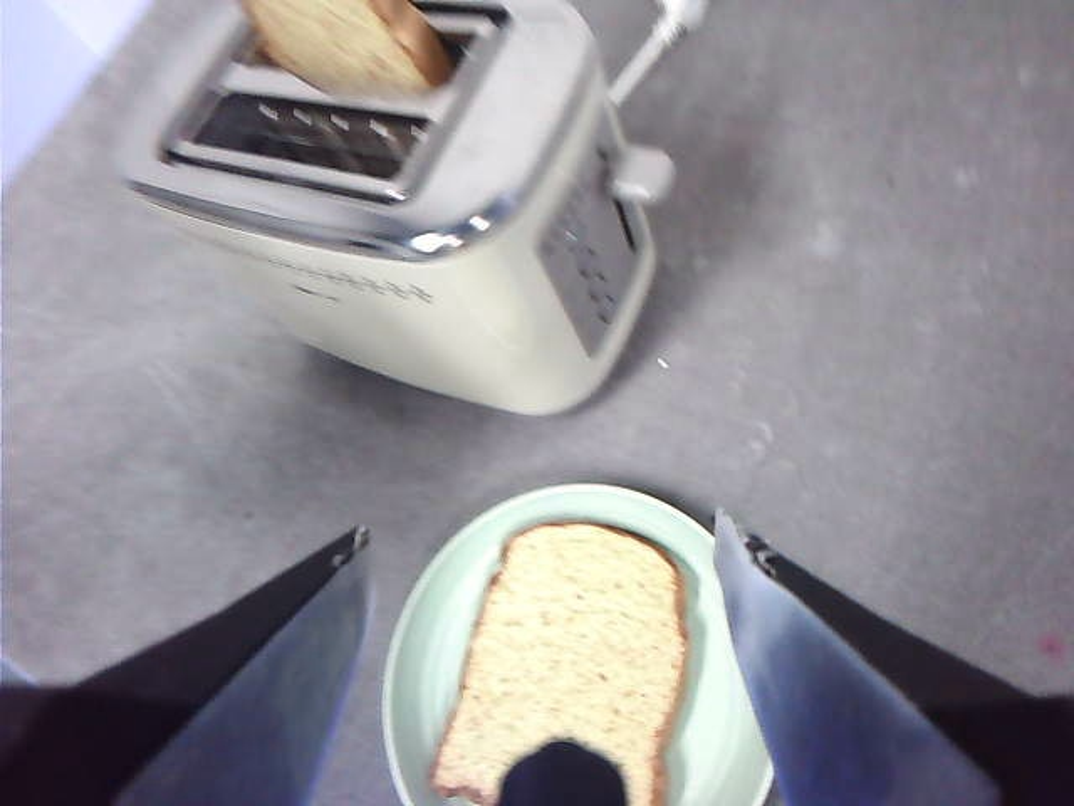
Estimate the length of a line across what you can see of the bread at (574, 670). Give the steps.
Physical size ≈ 11.3 cm
Edges: (469, 654), (679, 687)
Apparent size = √((679 - 469)² + (687 - 654)²) = 213 px
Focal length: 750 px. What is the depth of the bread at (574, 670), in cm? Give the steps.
Depth = focal length × physical size / apparent size = 750 × 11.3 / 213 = 39.8 cm
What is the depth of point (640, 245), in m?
0.434
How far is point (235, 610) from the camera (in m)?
0.096
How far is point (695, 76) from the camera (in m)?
0.561
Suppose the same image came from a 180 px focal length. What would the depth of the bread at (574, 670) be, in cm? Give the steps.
Depth = focal length × physical size / apparent size = 180 × 11.3 / 213 = 9.5 cm
